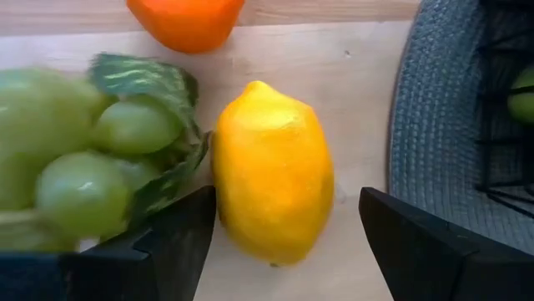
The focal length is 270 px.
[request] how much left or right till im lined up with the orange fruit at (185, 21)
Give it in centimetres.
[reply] 4 centimetres to the left, more or less.
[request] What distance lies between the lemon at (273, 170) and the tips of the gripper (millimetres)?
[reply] About 29 millimetres from the lemon at (273, 170).
